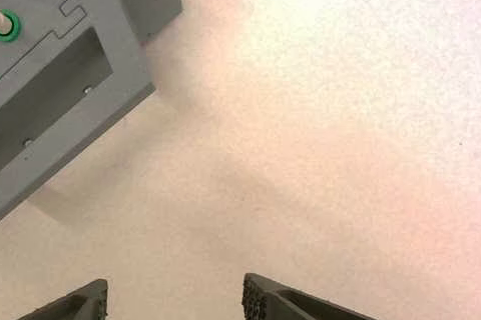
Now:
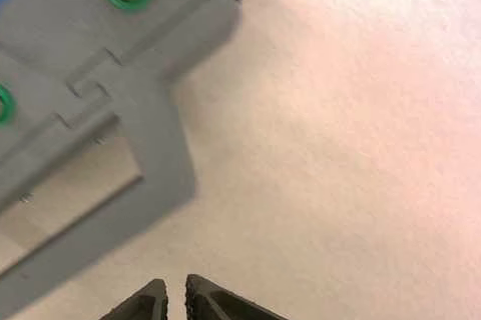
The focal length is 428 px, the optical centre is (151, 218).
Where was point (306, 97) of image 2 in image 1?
[245, 55]
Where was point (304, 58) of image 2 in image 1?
[241, 26]
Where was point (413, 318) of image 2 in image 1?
[356, 235]
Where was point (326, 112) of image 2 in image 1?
[262, 65]
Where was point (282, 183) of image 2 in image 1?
[234, 125]
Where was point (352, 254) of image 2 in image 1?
[297, 181]
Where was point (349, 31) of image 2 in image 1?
[272, 3]
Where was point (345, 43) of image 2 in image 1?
[270, 12]
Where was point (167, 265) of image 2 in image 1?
[145, 203]
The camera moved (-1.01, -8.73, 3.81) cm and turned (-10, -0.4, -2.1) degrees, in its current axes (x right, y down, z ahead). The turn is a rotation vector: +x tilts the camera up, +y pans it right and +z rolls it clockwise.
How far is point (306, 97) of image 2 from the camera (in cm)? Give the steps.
In image 1: (245, 55)
Lens distortion: small
Without the rotation = (245, 55) rotated by (10, 0.4, 2.1) degrees = (264, -34)
Parallax in y = -34 - 97 = -131 px
Pixels from centre = -34 - 218 = -252 px
Depth = (focal length * move down - pixels from centre * move ahead) / parallax = (428 * (-8.73) - (-252) * 3.81) / (-131) = (-3736.44 - (-960.12)) / (-131) = -2776.32 / (-131) = 21.2 cm
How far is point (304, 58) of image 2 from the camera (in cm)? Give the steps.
In image 1: (241, 26)
Lens distortion: small
Without the rotation = (241, 26) rotated by (10, 0.4, 2.1) degrees = (263, -69)
Parallax in y = -69 - 58 = -127 px
Pixels from centre = -69 - 218 = -287 px
Depth = (focal length * move down - pixels from centre * move ahead) / parallax = (428 * (-8.73) - (-287) * 3.81) / (-127) = (-3736.44 - (-1093.47)) / (-127) = -2642.97 / (-127) = 20.8 cm
